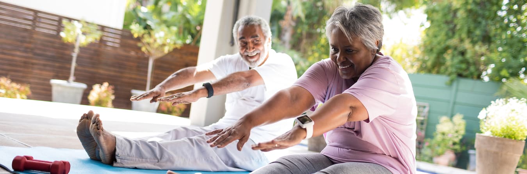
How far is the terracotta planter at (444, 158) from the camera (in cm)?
648.8
